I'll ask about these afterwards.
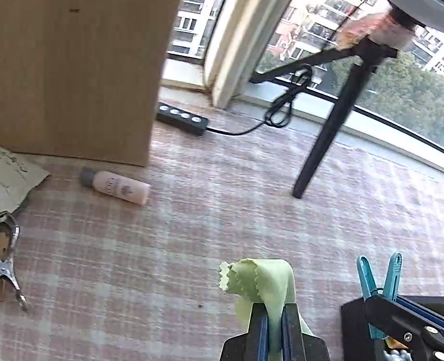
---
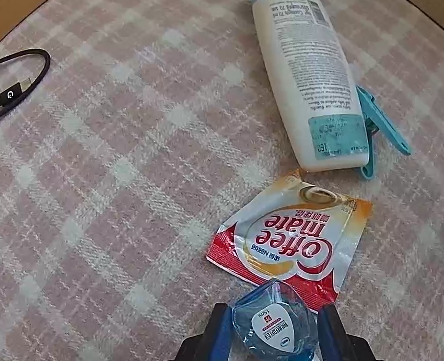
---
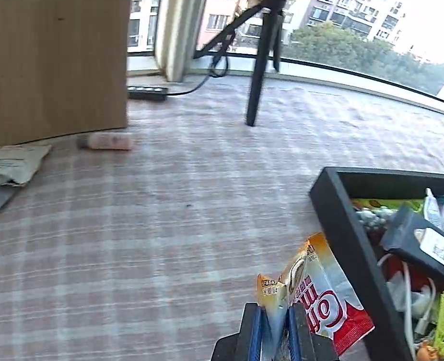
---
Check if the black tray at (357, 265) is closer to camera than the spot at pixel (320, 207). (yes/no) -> Yes
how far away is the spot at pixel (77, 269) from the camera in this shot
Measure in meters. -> 0.282
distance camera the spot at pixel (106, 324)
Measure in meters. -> 0.252
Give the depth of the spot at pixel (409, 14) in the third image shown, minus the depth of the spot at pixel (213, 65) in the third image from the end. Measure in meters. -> 0.125
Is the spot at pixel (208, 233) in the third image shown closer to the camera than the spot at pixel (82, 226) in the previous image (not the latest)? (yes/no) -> No
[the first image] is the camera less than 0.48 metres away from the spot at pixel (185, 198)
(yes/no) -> Yes
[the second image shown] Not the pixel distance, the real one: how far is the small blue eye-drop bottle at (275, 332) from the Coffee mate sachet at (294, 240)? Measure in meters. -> 0.044
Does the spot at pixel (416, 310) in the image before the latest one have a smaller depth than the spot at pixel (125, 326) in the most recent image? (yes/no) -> Yes
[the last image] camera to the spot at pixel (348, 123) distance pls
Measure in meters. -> 0.512
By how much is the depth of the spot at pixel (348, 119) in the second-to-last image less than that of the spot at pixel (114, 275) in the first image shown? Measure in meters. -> 0.114
